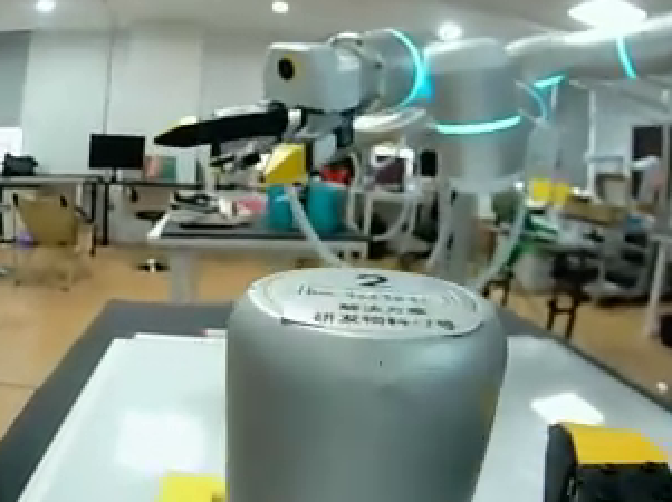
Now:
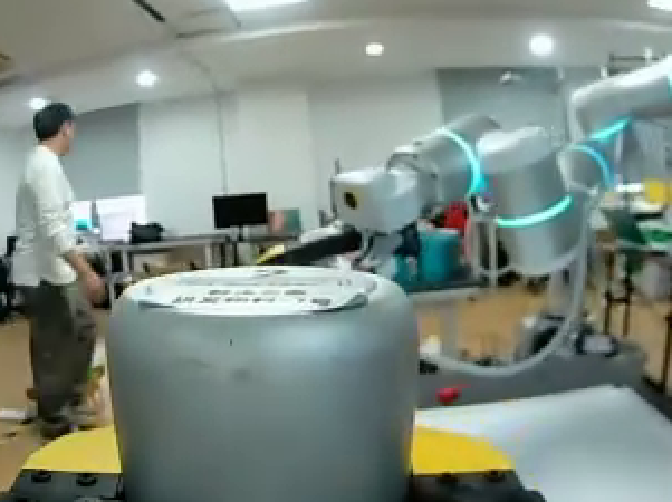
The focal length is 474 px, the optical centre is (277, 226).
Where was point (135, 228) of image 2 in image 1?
[8, 160]
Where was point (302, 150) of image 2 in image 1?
[188, 98]
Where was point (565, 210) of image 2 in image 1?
[515, 127]
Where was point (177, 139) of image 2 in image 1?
[65, 73]
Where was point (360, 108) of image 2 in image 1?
[254, 65]
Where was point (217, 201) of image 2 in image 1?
[95, 140]
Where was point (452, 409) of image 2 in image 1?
hidden
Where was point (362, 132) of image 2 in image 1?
[252, 89]
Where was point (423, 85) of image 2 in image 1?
hidden
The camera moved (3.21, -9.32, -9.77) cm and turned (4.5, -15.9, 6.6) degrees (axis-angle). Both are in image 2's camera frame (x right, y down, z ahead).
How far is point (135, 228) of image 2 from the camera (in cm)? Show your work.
Match in image 1: (8, 160)
Lens distortion: too large to triangulate
Depth ~ 527.9 cm
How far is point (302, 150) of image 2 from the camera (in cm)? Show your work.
Match in image 1: (188, 98)
Lens distortion: small
With the camera's turn undone = (188, 98) rotated by (-4.5, 15.9, -6.6) degrees = (309, 142)
Shift in y = 142 - 150 = -8 px, too small to triangulate
Depth ~ 510.8 cm
